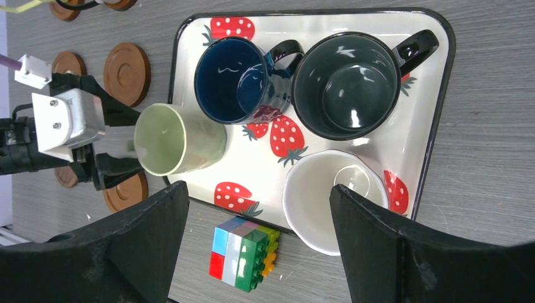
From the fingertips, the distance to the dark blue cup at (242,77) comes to 23.2 cm.
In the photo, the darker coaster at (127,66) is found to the left of the gripper.
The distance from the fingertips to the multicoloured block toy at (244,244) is 18.6 cm.
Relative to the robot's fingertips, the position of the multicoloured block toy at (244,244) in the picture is lower.
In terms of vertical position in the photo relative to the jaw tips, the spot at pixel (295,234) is further down.
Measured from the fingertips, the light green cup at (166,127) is 24.5 cm away.
